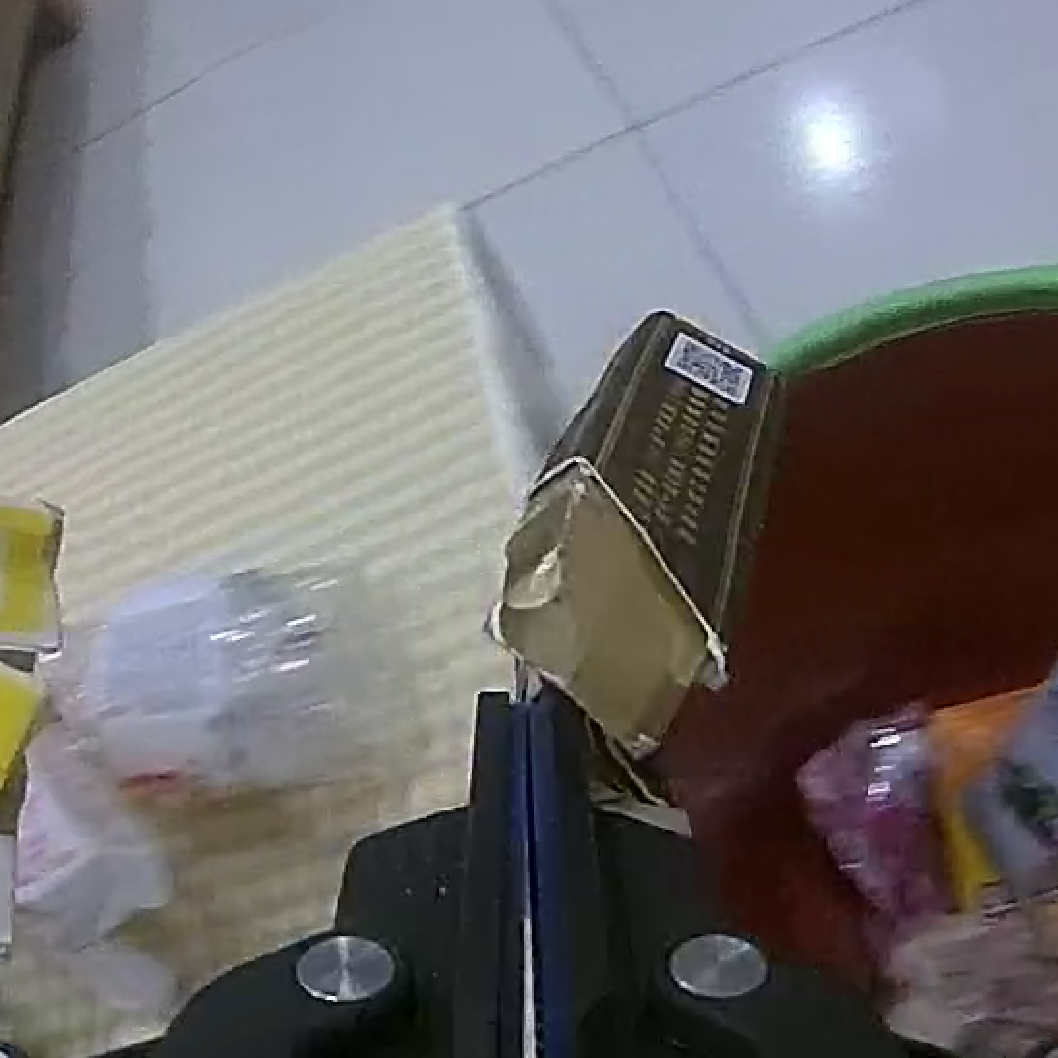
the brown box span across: 2.5 cm
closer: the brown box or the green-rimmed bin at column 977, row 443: the brown box
